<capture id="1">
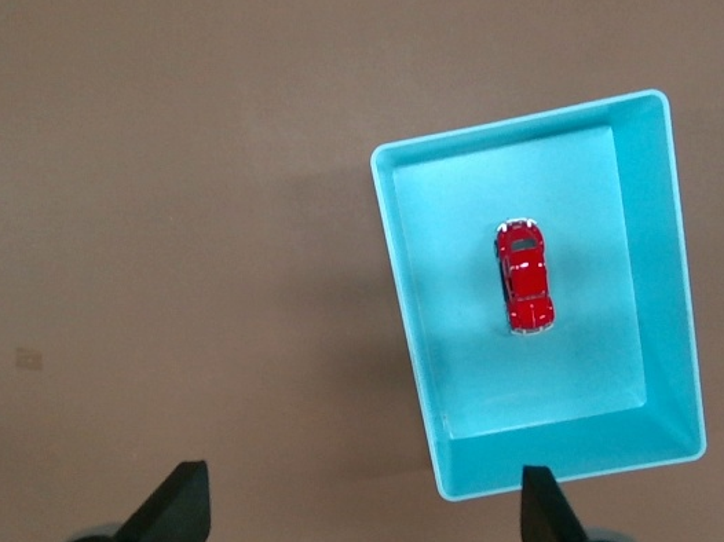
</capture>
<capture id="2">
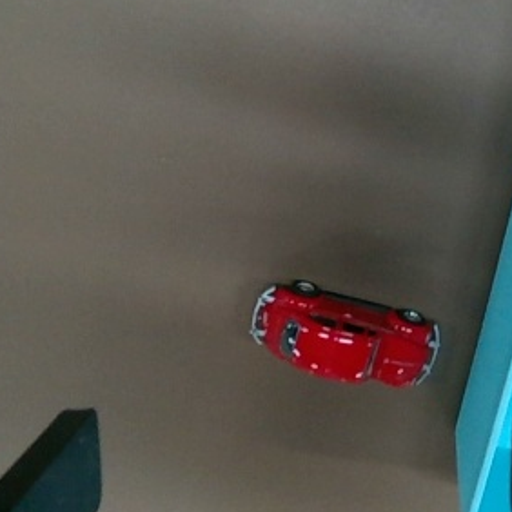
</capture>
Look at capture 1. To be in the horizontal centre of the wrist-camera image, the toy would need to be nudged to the left.
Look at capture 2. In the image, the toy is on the right.
